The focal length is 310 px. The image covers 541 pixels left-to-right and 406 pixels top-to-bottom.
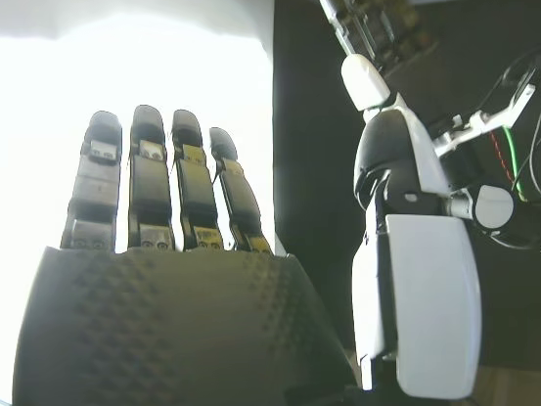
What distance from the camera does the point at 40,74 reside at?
328 mm

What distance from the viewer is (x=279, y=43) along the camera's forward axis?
57.2cm

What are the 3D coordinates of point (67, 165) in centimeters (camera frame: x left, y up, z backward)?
(23.6, 4.3, -35.1)

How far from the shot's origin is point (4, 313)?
319 millimetres

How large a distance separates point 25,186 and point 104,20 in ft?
0.704

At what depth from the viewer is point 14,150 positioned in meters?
0.317

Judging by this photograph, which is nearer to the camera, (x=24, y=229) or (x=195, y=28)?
(x=24, y=229)

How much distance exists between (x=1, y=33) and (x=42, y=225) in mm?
201

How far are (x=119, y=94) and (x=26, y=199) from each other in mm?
164

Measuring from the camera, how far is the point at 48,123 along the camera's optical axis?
1.102 ft

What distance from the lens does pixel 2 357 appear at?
317 millimetres

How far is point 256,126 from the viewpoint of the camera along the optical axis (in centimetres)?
52.9

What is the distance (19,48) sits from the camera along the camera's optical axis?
31.3 centimetres

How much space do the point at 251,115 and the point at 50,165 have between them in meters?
0.301

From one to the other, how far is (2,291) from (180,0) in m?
0.425

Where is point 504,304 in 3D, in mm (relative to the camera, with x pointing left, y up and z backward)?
(-650, -282, -836)

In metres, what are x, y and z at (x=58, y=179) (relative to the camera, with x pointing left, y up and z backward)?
(0.245, 0.027, -0.346)

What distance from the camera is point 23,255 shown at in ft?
1.078

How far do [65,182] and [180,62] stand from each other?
22.2 cm

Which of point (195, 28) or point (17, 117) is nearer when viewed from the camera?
point (17, 117)
